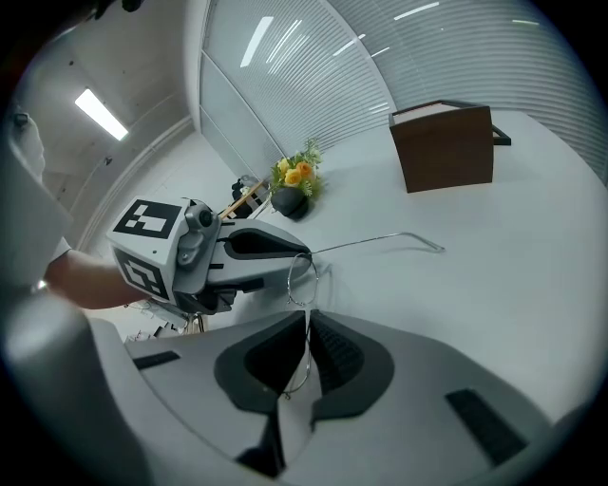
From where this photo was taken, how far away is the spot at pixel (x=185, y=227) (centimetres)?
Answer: Around 11.4 centimetres.
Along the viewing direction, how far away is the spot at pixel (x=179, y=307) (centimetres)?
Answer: Maybe 10.4 centimetres.
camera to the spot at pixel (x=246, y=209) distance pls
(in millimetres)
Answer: Approximately 2579 millimetres.
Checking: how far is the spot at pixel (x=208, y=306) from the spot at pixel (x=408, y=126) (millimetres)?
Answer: The distance is about 292 millimetres.
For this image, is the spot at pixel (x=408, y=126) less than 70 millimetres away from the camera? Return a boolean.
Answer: false
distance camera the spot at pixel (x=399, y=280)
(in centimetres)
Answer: It's roughly 11.6 centimetres from the lens.
